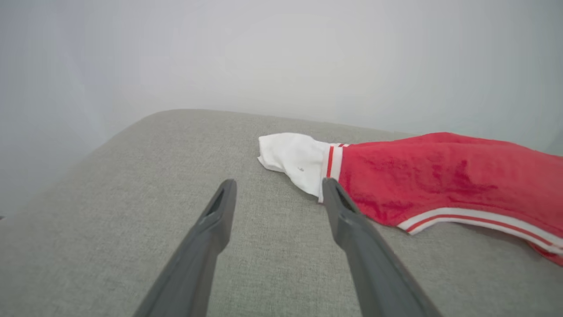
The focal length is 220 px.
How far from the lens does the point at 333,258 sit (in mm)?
190

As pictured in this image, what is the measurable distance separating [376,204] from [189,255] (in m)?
0.194

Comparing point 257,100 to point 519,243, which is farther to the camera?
point 257,100

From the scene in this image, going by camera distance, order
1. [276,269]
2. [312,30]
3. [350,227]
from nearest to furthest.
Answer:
[350,227], [276,269], [312,30]

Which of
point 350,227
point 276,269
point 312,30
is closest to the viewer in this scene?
point 350,227

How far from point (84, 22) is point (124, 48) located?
0.109 metres

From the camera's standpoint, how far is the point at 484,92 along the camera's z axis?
0.508 m

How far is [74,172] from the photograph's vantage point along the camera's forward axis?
27.9 cm

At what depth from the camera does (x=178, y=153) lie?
0.312m

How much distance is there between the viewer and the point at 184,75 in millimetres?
562

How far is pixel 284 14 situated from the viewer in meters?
0.461

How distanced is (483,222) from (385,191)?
10.1 centimetres

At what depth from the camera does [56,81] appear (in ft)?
1.841

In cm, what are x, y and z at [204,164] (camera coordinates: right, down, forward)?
(-10.1, 1.5, 29.2)

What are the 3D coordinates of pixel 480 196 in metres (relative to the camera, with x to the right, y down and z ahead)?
(0.195, 0.043, 0.204)

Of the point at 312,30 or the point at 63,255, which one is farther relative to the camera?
the point at 312,30

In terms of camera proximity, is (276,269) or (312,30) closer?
(276,269)

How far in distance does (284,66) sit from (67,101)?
0.632 metres

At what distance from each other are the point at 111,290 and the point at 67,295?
0.035 meters

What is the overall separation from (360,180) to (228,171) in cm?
16.0

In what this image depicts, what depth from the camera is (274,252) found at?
19.2 cm

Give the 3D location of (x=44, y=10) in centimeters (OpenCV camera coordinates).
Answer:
(-56.9, -34.4, 48.4)

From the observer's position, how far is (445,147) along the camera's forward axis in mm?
218
